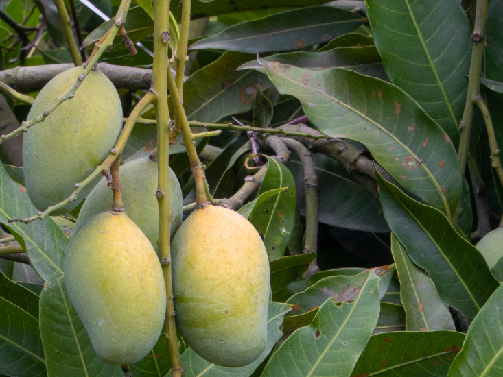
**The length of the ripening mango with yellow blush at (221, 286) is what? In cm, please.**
9.9 cm

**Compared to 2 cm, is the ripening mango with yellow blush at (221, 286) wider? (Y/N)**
Y

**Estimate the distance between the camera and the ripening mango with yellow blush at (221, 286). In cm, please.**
67.9 cm

